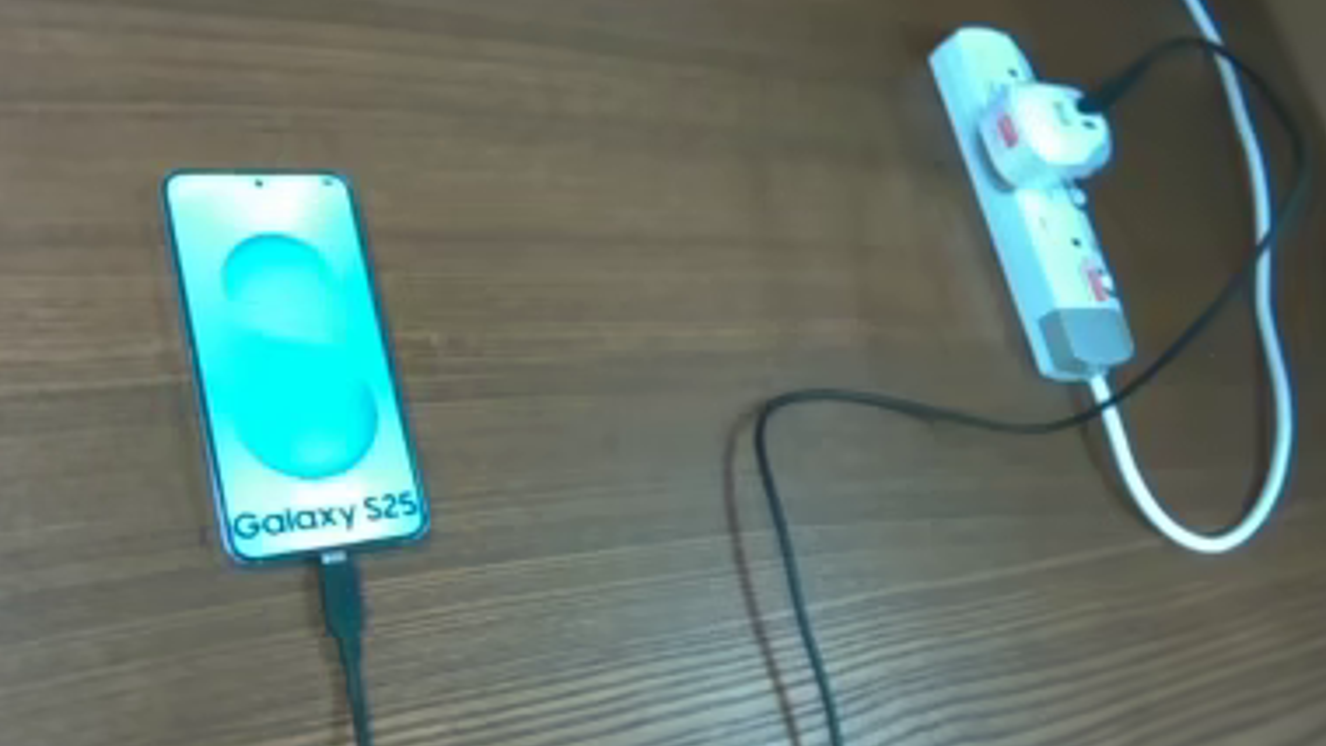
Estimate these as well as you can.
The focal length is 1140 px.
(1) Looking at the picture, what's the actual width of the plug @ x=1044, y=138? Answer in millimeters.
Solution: 63 mm
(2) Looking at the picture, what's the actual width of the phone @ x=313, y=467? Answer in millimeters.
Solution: 68 mm
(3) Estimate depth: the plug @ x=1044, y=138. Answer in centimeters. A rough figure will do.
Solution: 57 cm
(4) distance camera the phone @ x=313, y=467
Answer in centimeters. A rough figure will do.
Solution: 39 cm
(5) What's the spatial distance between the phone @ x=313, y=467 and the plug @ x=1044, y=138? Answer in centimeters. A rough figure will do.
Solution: 41 cm
